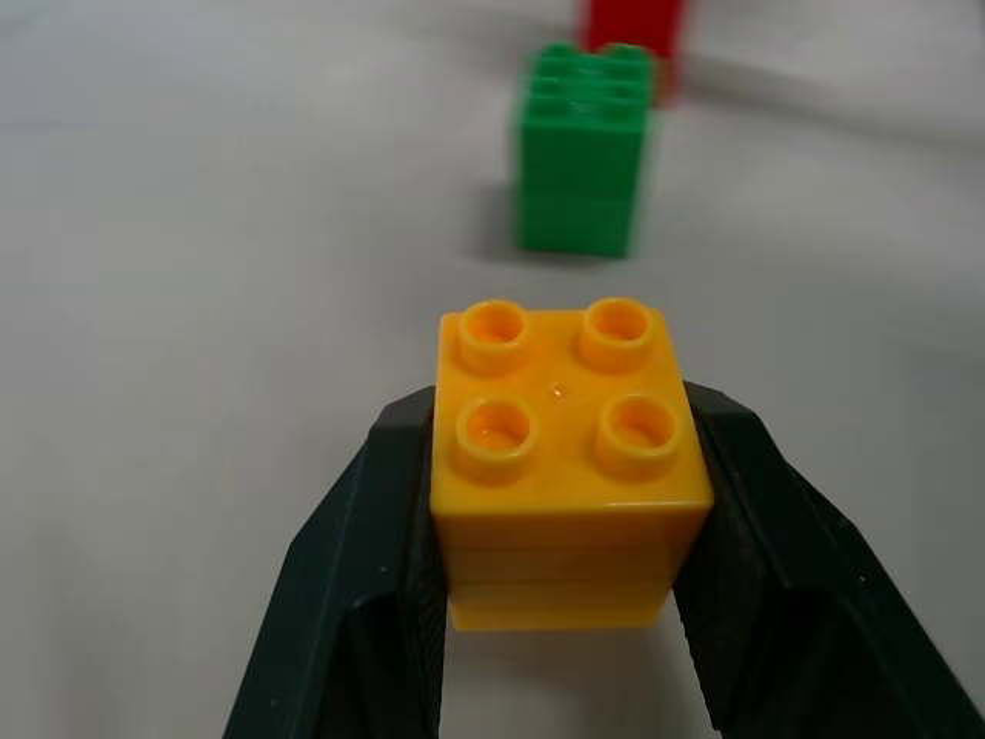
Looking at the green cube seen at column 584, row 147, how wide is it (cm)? 2.8
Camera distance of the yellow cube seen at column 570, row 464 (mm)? 70
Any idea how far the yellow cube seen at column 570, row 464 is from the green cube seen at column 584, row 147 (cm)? 9.0
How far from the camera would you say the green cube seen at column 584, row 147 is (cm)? 13.5
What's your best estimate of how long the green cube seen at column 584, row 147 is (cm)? 4.8
